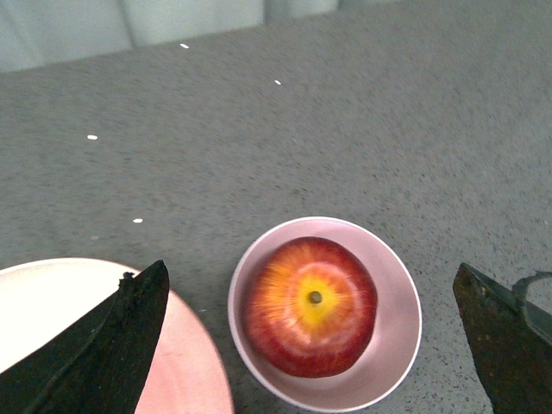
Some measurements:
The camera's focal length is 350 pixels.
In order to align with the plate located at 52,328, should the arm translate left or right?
To bring the tool in line with the plate located at 52,328, nudge it left.
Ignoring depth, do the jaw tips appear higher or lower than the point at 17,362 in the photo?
In the photo, the jaw tips appear higher than the point at 17,362.
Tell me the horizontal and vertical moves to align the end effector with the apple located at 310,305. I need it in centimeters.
For a straight-on approach to the apple located at 310,305, shift the end effector 0.9 cm right and 7.1 cm down.
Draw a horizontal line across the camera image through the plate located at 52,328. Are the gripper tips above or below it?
The gripper tips appear above the plate located at 52,328 in the camera image.
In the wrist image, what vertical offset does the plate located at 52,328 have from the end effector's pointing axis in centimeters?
The tool-frame vertical offset from the gripper line to the plate located at 52,328 comes out to 11.2 cm down.
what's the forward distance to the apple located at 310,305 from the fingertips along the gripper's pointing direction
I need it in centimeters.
Along the tool axis, the apple located at 310,305 sits beyond the tool tip by 5.8 cm.
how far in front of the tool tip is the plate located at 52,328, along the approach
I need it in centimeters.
The approach depth from the fingertips to the plate located at 52,328 is about 7.8 cm.
